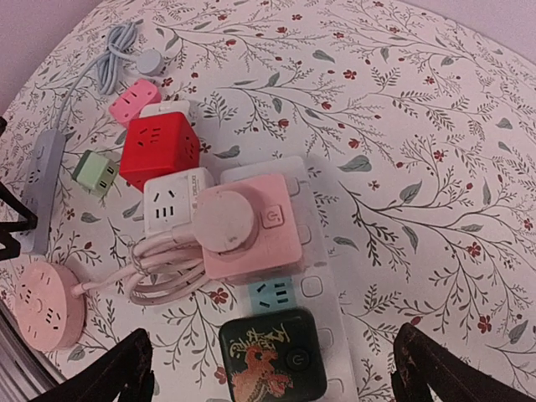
**Question:** If you set aside whichever of the pink adapter at pixel (244, 225) and the red cube socket at pixel (162, 142) is farther from the camera, is the red cube socket at pixel (162, 142) what remains?
A. yes
B. no
**Answer:** B

**Question:** Zoomed in at the top of this image and scrolling down, which of the pink adapter at pixel (244, 225) or the red cube socket at pixel (162, 142) comes into view first?
A. the pink adapter
B. the red cube socket
**Answer:** B

**Question:** A hand reaching in from which edge of the photo is less likely to knock the red cube socket at pixel (162, 142), right or left?
A. left
B. right
**Answer:** B

**Question:** Leaving out the nearer of the red cube socket at pixel (162, 142) and the pink adapter at pixel (244, 225) to the camera, is the red cube socket at pixel (162, 142) the one left?
A. yes
B. no
**Answer:** A

**Question:** If the image were wrongly displayed as its mirror image, which way would one look from the pink adapter at pixel (244, 225) to find the red cube socket at pixel (162, 142), left or right?
A. left
B. right
**Answer:** B

